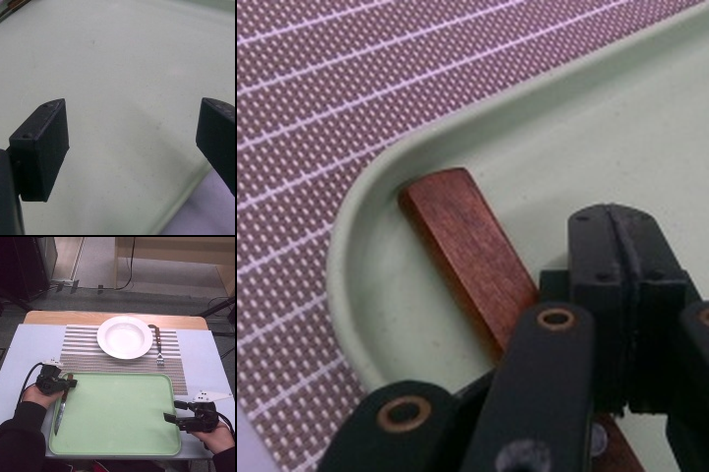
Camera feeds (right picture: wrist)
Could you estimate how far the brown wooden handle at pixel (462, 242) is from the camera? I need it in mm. Roughly 97 millimeters.
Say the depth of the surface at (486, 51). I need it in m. Roughly 0.13 meters.
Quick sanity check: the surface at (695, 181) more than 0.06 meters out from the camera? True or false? True.
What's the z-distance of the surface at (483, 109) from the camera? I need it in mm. Roughly 108 millimeters.
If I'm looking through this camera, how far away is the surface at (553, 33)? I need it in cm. Roughly 14 centimeters.
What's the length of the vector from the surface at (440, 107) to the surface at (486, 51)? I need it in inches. Roughly 1 inch.
